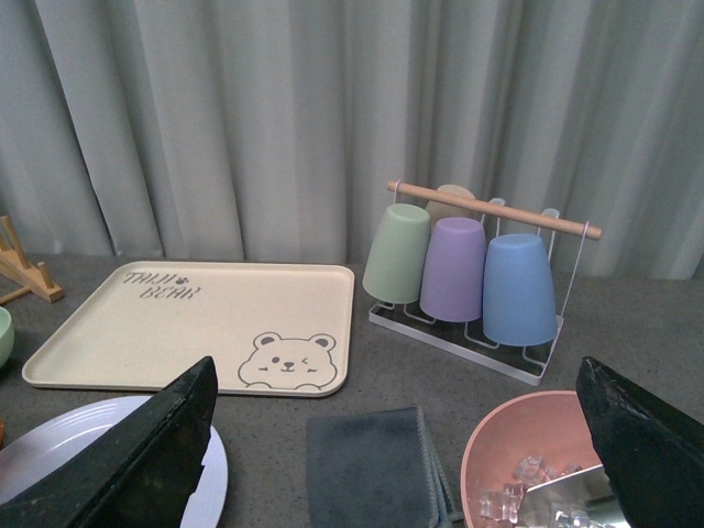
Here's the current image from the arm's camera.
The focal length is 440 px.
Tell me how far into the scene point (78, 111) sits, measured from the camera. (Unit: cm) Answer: Around 61.3 cm.
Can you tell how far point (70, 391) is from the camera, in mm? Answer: Around 497 mm.
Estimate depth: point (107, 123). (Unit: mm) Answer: Around 628 mm.
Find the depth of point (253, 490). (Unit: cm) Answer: Around 38.9 cm.
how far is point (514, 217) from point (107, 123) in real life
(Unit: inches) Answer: Around 22.6 in.
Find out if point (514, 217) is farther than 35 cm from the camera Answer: Yes.
